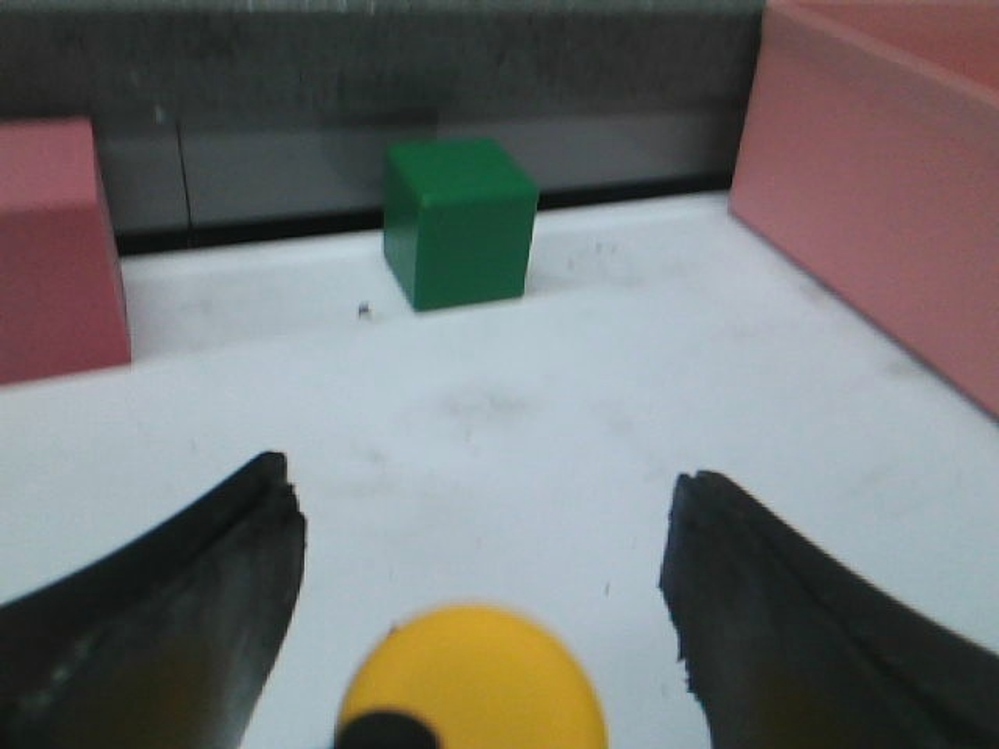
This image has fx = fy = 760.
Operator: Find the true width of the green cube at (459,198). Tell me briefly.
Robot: I'd put it at 6.4 cm.
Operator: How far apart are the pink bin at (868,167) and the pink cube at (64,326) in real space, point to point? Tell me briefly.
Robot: They're about 30.8 cm apart.
